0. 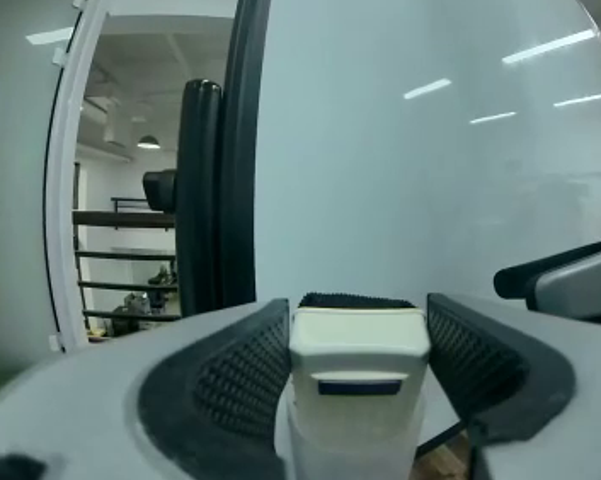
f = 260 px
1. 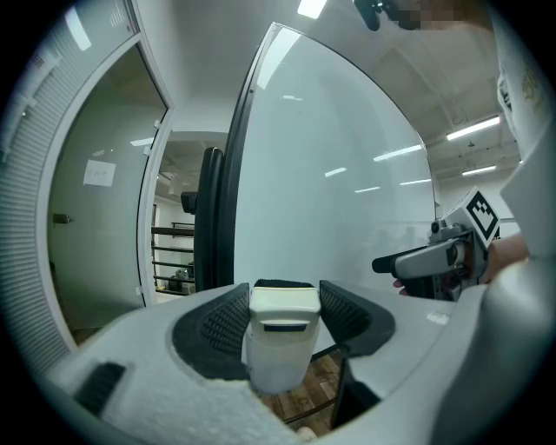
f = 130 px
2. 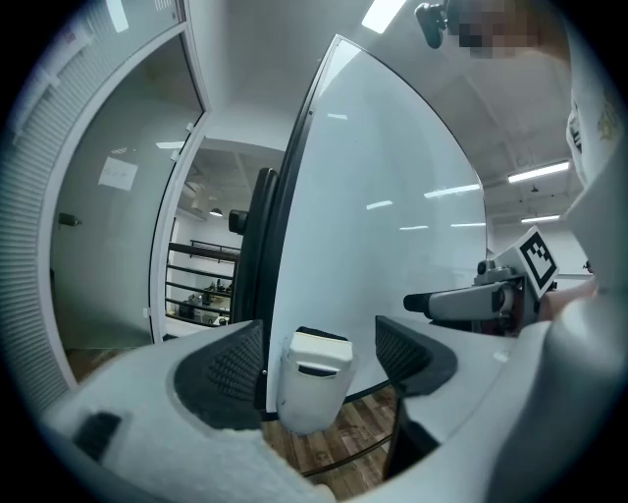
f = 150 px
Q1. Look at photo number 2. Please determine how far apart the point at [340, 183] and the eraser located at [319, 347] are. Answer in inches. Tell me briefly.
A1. About 7.2in, straight-line.

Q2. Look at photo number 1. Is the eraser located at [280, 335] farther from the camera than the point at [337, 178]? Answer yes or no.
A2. no

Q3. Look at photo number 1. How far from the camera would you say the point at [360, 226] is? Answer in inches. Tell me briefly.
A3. Approximately 8.3in.

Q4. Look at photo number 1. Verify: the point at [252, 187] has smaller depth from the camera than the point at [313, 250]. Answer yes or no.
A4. yes

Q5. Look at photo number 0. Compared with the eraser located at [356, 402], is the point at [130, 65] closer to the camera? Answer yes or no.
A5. no

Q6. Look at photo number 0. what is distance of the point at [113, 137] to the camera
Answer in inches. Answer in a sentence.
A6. I'd say 142.5in.

